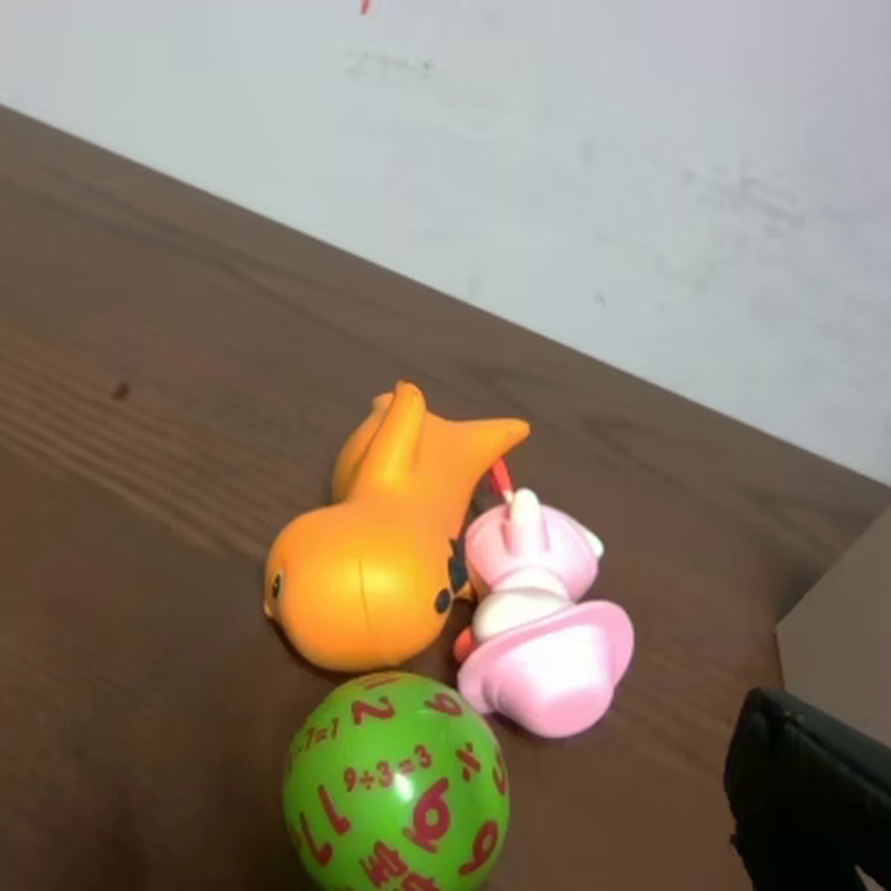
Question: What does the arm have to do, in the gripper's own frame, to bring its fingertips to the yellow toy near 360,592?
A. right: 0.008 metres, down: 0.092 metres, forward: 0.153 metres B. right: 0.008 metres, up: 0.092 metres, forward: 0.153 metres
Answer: A

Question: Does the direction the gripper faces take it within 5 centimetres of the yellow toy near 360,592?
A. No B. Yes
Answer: A

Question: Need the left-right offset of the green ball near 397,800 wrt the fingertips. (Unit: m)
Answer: right: 0.017 metres

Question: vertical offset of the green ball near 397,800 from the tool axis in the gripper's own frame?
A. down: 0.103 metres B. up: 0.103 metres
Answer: A

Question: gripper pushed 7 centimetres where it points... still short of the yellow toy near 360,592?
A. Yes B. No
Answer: A

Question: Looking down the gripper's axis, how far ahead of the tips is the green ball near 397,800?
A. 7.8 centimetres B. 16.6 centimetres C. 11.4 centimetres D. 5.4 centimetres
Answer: A

